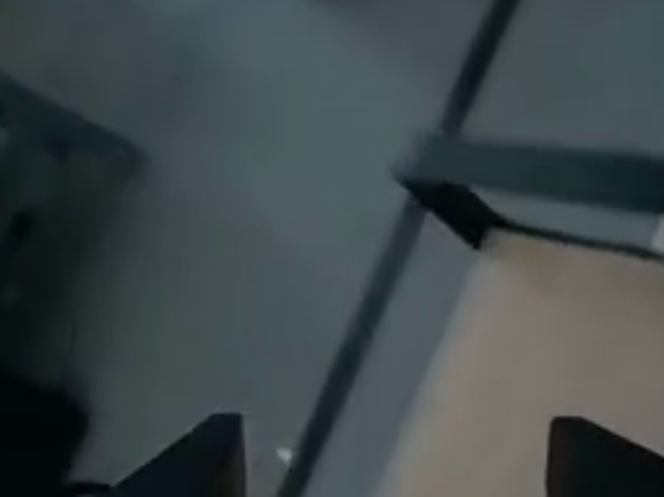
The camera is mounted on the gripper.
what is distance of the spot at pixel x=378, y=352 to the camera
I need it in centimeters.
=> 158.3 centimeters.
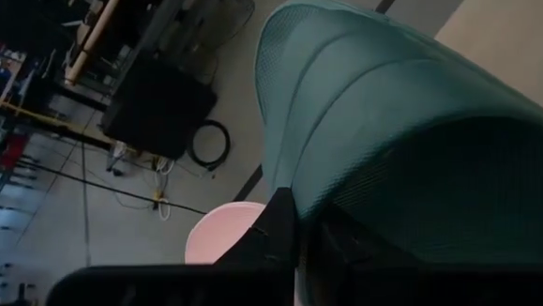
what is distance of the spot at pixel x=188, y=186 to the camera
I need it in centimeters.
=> 204.9 centimeters.
